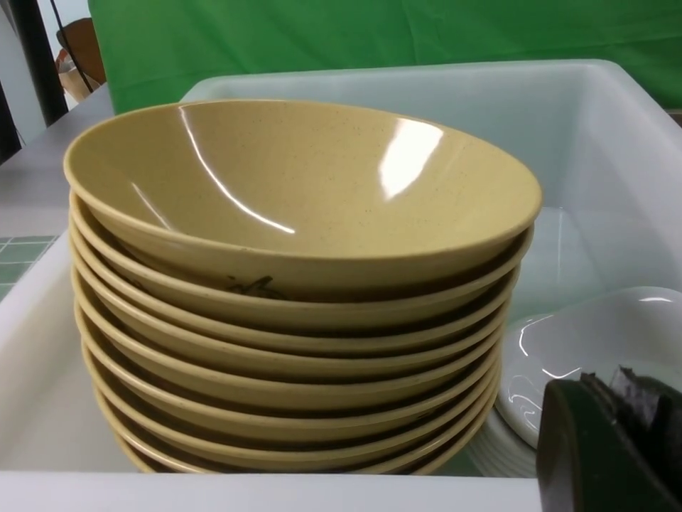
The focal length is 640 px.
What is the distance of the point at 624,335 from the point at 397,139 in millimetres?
177

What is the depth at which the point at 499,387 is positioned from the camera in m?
0.344

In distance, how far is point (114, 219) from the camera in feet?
0.764

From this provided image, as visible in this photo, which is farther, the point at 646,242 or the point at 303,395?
the point at 646,242

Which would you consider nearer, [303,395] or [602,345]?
[303,395]

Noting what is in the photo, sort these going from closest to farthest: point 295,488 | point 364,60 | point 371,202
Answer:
point 295,488, point 371,202, point 364,60

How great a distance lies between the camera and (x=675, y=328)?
0.356 m

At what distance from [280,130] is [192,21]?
316 mm

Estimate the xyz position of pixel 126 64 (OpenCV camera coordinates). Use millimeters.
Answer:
(-227, -202, 689)

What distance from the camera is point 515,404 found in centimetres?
34.0

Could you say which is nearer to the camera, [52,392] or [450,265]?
[450,265]

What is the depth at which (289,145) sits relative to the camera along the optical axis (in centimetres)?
40.3

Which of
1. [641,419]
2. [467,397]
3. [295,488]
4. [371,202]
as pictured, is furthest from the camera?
[371,202]

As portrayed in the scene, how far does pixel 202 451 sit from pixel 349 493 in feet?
0.254

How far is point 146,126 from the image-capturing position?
0.354m

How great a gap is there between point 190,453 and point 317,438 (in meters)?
0.055

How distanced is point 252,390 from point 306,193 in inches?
7.35

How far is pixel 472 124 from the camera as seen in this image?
1.995 ft

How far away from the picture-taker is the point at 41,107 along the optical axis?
843mm

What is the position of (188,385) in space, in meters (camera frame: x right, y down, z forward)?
(-0.058, 0.050, 0.246)

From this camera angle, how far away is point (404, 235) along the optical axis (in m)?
0.371

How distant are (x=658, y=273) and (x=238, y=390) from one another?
31.8cm

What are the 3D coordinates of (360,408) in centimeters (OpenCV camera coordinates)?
(0.8, 6.0, 25.1)
